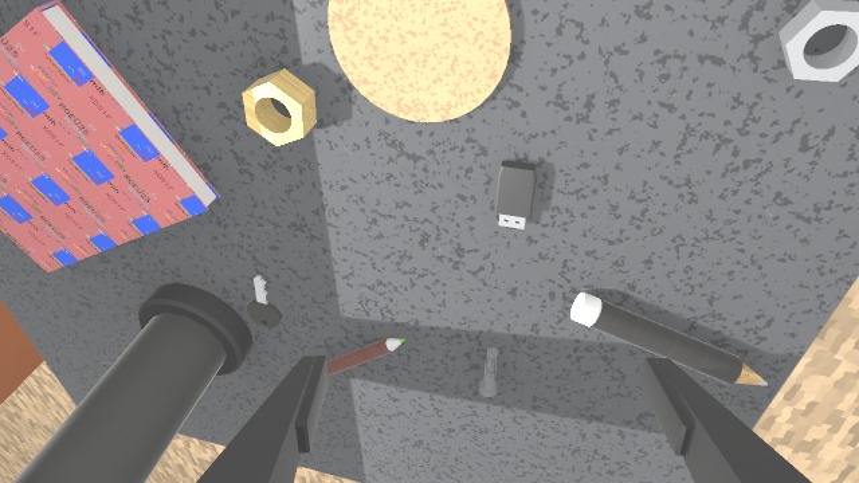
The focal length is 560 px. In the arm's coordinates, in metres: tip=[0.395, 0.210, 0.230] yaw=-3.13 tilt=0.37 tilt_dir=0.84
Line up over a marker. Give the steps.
Marker: at (662, 341)
Spot straight below the gripper: (561, 39)
Gap right in the image ≈ 0.081 m
Gap up in the image ≈ -0.160 m
Image right, in the arm's axes = (cos(yaw), sin(yaw)) = (cos(-3.13), sin(-3.13)) = (-1.000, -0.012)
Image up, in the arm's axes = (-sin(yaw), cos(yaw)) = (0.012, -1.000)
Move = gap right × image right + gap up × image up = 0.081 × (-1.000, -0.012) + (-0.160) × (0.012, -1.000) = (-0.083, 0.159) m
Goal = tip + move = (0.395, 0.210) + (-0.083, 0.159) = (0.312, 0.369) m
Length of the move = √((-0.083)² + 0.159²) = 0.179 m
Lined up already (within 0.02 m)? 0.179 ≥ 0.02, so no
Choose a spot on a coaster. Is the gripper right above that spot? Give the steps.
Coaster: at (422, 52)
Spot straight below the gripper: (561, 39)
Gap right in the image ≈ -0.061 m
Gap up in the image ≈ -0.010 m
Image right, in the arm's axes = (cos(yaw), sin(yaw)) = (cos(-3.13), sin(-3.13)) = (-1.000, -0.012)
Image up, in the arm's axes = (-sin(yaw), cos(yaw)) = (0.012, -1.000)
Move = gap right × image right + gap up × image up = -0.061 × (-1.000, -0.012) + (-0.010) × (0.012, -1.000) = (0.061, 0.011) m
Goal = tip + move = (0.395, 0.210) + (0.061, 0.011) = (0.456, 0.221) m
Length of the move = √(0.061² + 0.011²) = 0.062 m
Lined up (within 0.02 m)? 0.062 ≥ 0.02, so no
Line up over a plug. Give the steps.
Plug: at (516, 193)
Spot straight below the gripper: (561, 39)
Gap right in the image ≈ -0.011 m
Gap up in the image ≈ -0.079 m
Image right, in the arm's axes = (cos(yaw), sin(yaw)) = (cos(-3.13), sin(-3.13)) = (-1.000, -0.012)
Image up, in the arm's axes = (-sin(yaw), cos(yaw)) = (0.012, -1.000)
Move = gap right × image right + gap up × image up = -0.011 × (-1.000, -0.012) + (-0.079) × (0.012, -1.000) = (0.010, 0.079) m
Goal = tip + move = (0.395, 0.210) + (0.010, 0.079) = (0.405, 0.289) m
Length of the move = √(0.010² + 0.079²) = 0.080 m
Lined up already (within 0.02 m)? 0.080 ≥ 0.02, so no
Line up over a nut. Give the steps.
Nut: at (811, 23)
Spot straight below the gripper: (561, 39)
Gap right in the image ≈ 0.088 m
Gap up in the image ≈ 0.019 m
Image right, in the arm's axes = (cos(yaw), sin(yaw)) = (cos(-3.13), sin(-3.13)) = (-1.000, -0.012)
Image up, in the arm's axes = (-sin(yaw), cos(yaw)) = (0.012, -1.000)
Move = gap right × image right + gap up × image up = 0.088 × (-1.000, -0.012) + 0.019 × (0.012, -1.000) = (-0.088, -0.020) m
Goal = tip + move = (0.395, 0.210) + (-0.088, -0.020) = (0.307, 0.190) m
Length of the move = √((-0.088)² + (-0.020)²) = 0.090 m
Lined up already (within 0.02 m)? 0.090 ≥ 0.02, so no
